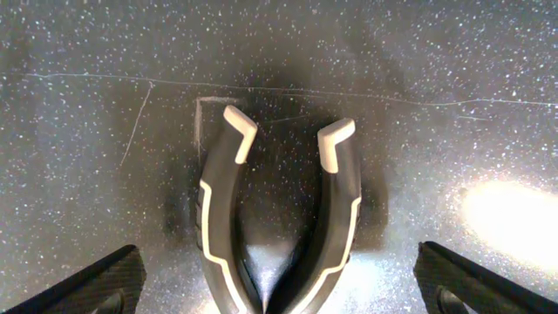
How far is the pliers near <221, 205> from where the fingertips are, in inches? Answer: Around 1.0 in to the pliers near <221, 205>.
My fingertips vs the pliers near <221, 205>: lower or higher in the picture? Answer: In the picture, the fingertips appear lower than the pliers near <221, 205>.
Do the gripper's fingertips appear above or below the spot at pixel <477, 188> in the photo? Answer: The gripper's fingertips appear below the spot at pixel <477, 188> in the photo.
